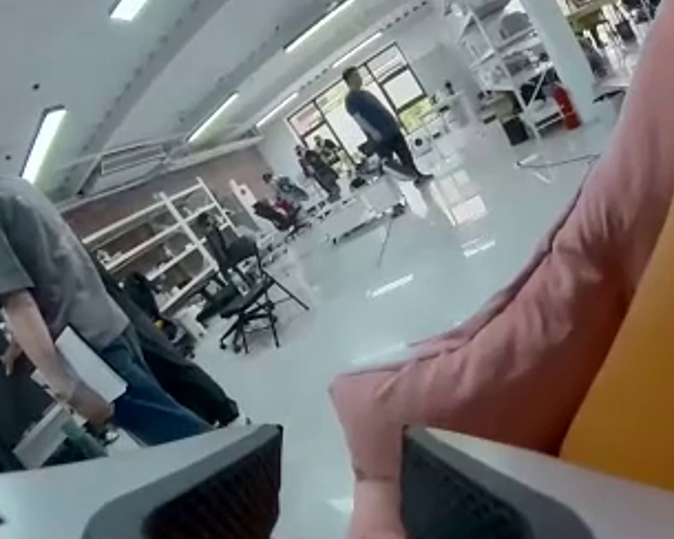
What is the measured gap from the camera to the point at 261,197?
4.522m

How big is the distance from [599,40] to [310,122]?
14.616 feet

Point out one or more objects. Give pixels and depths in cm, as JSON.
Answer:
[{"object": "pink chair wall", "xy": [520, 350], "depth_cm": 33.5}]

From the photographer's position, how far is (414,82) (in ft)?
13.946

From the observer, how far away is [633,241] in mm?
249

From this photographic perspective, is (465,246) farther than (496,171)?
No

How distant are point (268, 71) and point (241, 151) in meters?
1.161

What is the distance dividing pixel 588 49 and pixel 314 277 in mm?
3561

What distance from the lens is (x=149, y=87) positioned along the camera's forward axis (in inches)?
120.51

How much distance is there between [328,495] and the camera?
1043 millimetres

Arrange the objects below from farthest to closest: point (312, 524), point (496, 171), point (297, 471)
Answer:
point (496, 171) → point (297, 471) → point (312, 524)

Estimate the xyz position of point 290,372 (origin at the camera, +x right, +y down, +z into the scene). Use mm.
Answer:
(-281, 619, 1962)

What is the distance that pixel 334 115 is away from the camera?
170.87 inches

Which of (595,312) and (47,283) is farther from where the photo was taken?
(47,283)

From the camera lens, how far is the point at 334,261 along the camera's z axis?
3349 mm

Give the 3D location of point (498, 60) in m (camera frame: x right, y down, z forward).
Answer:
(1.537, -2.011, 2.712)

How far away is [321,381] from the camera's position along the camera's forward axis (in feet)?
5.617

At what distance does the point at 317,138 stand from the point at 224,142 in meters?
1.392
